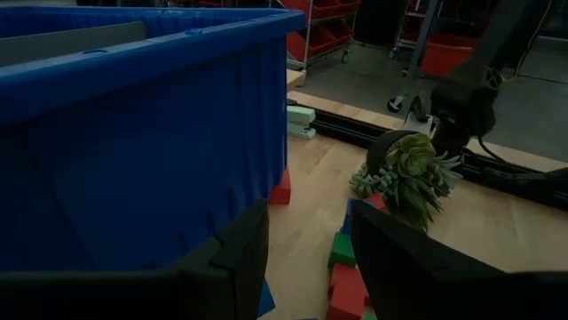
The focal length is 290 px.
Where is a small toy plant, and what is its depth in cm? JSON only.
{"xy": [403, 172], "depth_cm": 38.6}
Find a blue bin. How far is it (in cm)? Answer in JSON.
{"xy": [143, 129], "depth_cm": 15.7}
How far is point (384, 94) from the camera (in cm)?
271.5
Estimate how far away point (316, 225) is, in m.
0.384
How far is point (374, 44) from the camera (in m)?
3.903
